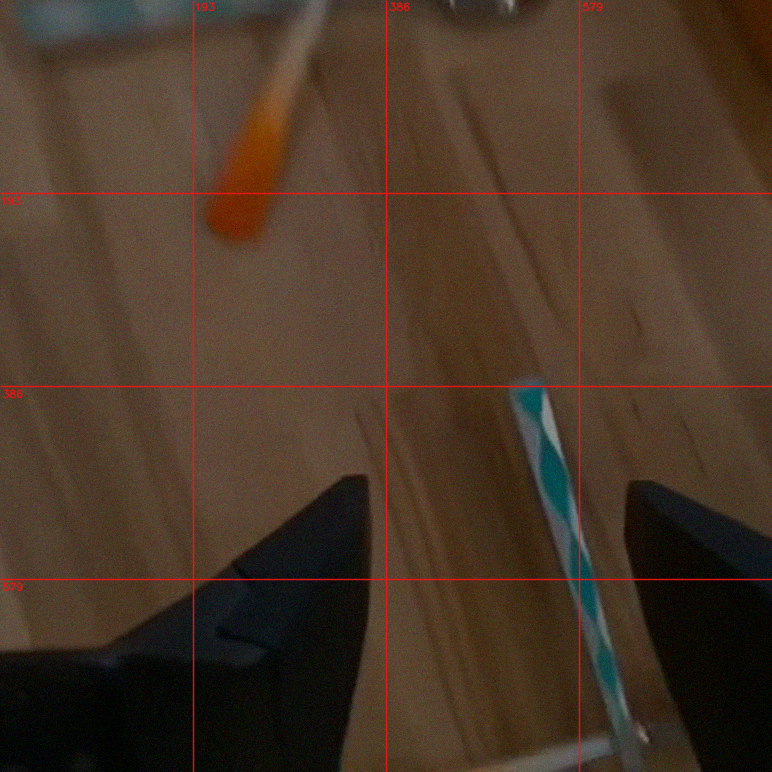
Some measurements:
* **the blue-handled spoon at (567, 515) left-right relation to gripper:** Right
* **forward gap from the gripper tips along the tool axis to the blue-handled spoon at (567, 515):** 84 mm
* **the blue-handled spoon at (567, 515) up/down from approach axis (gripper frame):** Down: 53 mm
